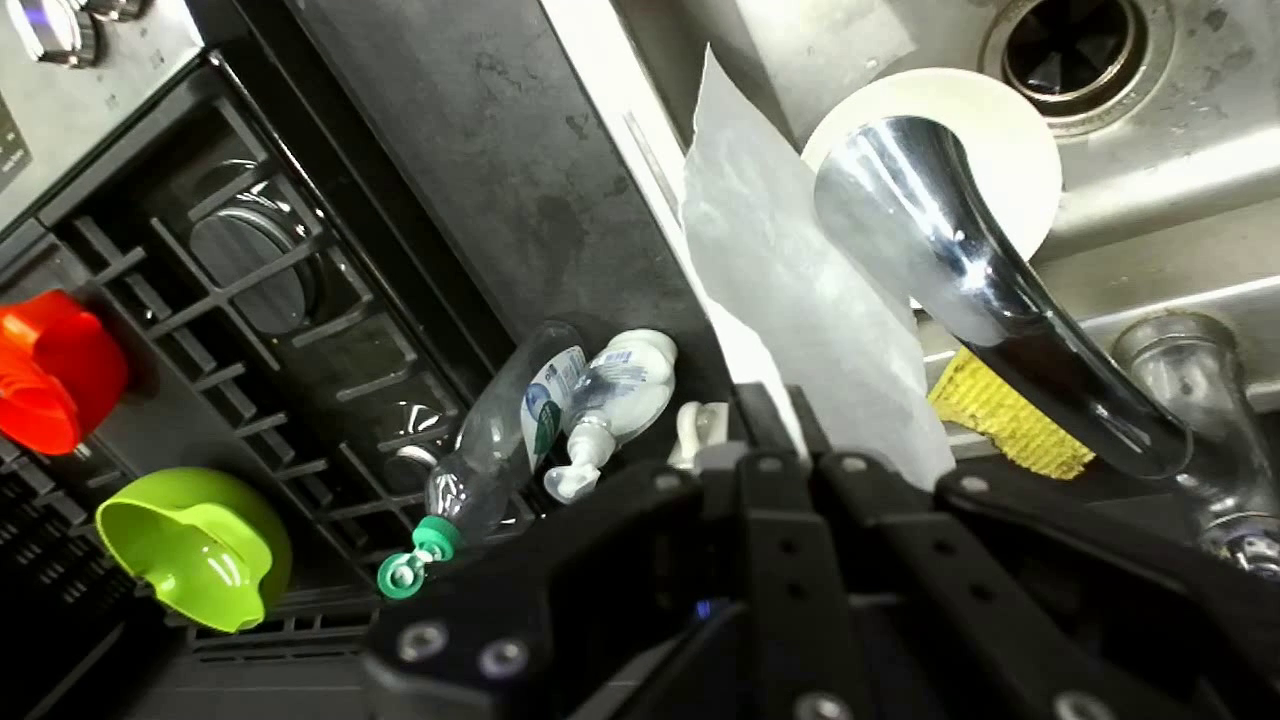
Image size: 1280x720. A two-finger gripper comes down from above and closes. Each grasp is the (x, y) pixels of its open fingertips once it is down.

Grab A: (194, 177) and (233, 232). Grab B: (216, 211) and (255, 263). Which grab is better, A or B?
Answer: A

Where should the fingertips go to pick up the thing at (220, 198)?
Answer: [[224, 172], [251, 209]]

